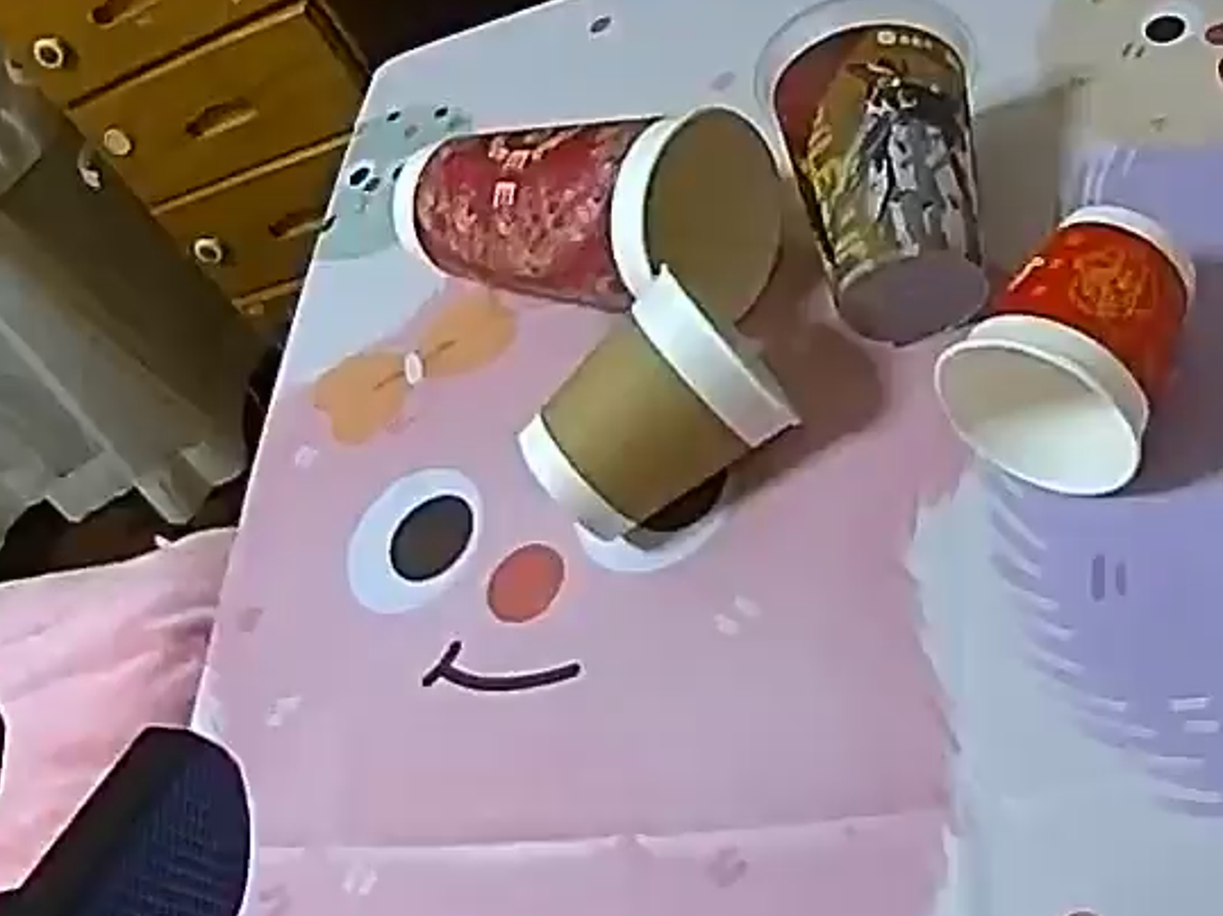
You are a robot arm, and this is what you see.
> Which side of centre would the red paper cup seen at (x=1053, y=389) appear on in a copy of this photo wrongly mirrored left-to-right twice, right or left?
Right.
> In image coordinates where x increases rightward, what sign, positive or negative, does the horizontal displacement from the red paper cup seen at (x=1053, y=389) to the brown cup seen at (x=674, y=398) have?
Negative.
